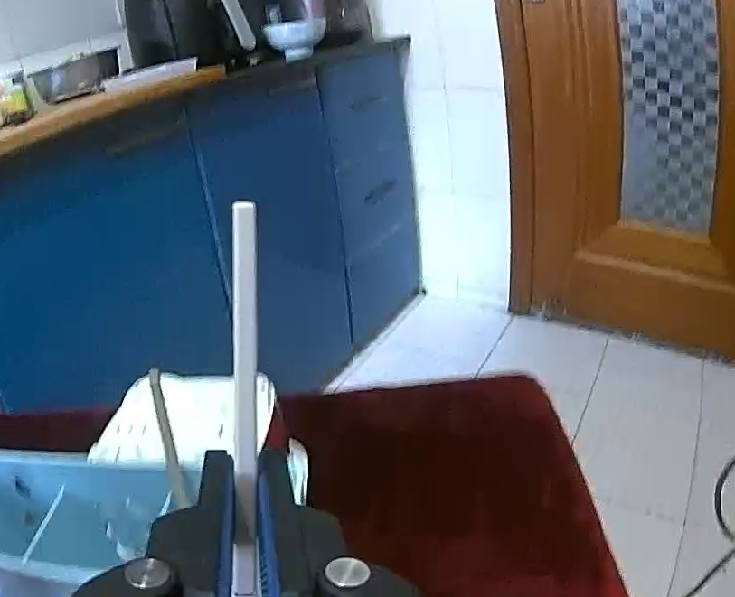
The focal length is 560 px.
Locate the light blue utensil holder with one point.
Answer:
[22,530]

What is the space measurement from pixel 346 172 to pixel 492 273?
583 mm

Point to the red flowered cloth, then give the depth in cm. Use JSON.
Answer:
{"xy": [465, 494], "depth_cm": 37.5}

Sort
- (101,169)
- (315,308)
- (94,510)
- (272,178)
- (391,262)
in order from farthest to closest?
(391,262)
(315,308)
(272,178)
(101,169)
(94,510)

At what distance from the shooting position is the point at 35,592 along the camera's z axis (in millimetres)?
180

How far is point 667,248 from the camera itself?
1304 mm

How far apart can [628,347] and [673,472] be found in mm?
461

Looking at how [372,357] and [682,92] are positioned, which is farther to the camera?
[372,357]

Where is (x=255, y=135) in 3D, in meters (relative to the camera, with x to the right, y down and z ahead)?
(-0.202, -0.310, 1.002)

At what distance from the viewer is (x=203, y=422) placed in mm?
335

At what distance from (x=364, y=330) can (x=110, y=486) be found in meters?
1.277

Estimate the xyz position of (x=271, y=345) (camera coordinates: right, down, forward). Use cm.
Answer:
(-20.3, 10.0, 116.6)

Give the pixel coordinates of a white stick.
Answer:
(243, 331)

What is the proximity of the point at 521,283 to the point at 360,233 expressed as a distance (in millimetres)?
517

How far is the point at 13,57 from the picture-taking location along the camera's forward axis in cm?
97.7

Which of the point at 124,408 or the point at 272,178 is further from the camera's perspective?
the point at 272,178

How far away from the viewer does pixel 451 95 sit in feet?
4.692

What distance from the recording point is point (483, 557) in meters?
0.326

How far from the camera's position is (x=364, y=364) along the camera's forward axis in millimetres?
1491

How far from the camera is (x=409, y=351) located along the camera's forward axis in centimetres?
152.3
